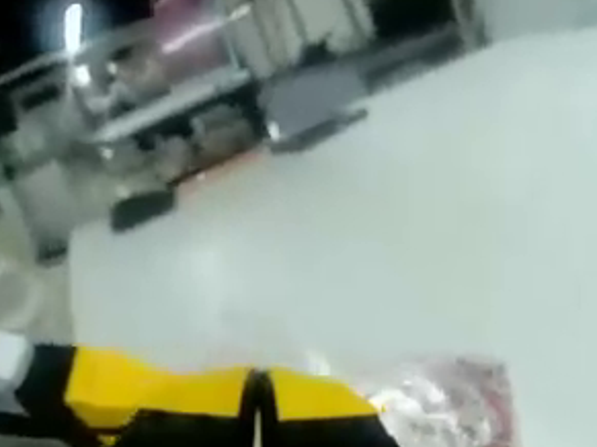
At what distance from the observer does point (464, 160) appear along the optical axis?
391mm

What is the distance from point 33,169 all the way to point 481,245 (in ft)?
13.656

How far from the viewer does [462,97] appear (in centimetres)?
62.8

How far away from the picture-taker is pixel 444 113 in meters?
0.575

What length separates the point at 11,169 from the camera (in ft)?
11.069

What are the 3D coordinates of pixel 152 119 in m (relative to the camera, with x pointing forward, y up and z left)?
(0.645, 0.162, 0.229)

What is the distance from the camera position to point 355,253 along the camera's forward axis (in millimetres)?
306

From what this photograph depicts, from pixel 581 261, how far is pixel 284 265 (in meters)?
0.204

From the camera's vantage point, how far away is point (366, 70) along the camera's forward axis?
88.41 inches

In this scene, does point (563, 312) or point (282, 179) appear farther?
point (282, 179)

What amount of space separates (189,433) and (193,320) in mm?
209

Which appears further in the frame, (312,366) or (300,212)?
(300,212)

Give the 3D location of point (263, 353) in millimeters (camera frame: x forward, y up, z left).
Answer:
(231, -72, 18)

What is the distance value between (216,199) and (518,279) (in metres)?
0.400

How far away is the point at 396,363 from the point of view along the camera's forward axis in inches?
7.60

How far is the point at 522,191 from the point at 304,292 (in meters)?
0.177

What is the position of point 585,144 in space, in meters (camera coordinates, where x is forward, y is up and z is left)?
(0.324, 0.060, -0.260)

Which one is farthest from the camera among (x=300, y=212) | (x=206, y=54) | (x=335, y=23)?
(x=335, y=23)

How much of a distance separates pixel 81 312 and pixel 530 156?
0.415 metres

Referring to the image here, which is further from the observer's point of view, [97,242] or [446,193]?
[97,242]

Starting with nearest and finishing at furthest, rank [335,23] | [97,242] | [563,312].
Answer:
[563,312], [97,242], [335,23]

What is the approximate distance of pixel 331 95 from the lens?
242.8cm

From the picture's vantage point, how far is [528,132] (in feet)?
1.314
